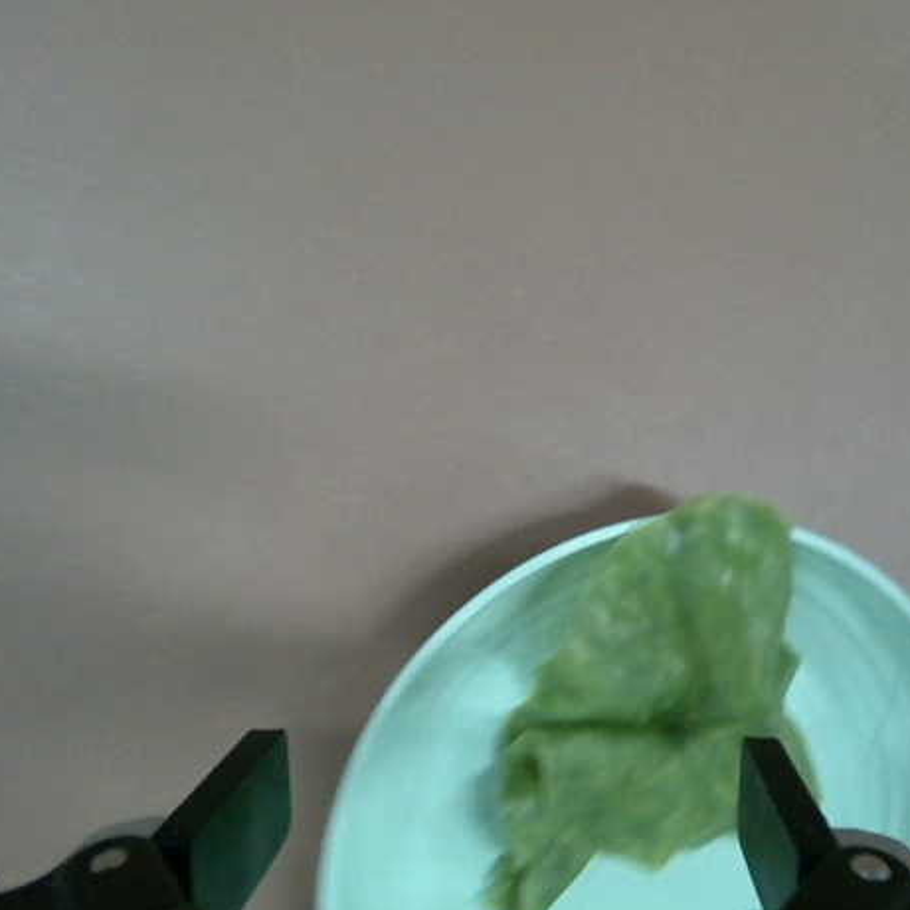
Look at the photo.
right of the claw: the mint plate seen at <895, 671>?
Yes.

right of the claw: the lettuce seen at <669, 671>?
Yes.

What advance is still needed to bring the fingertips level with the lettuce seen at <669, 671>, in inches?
Around 1.2 in.

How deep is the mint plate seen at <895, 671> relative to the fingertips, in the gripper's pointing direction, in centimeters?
Around 5.5 cm.

